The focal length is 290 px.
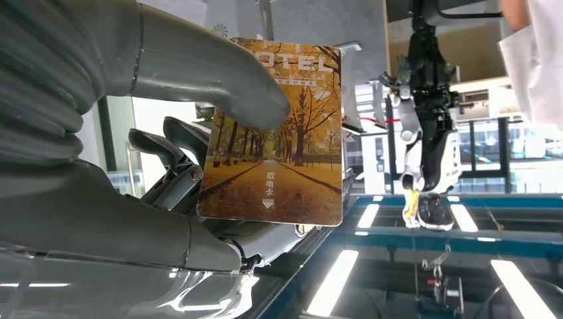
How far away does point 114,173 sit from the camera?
3.328 metres

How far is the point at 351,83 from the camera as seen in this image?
12.002 feet
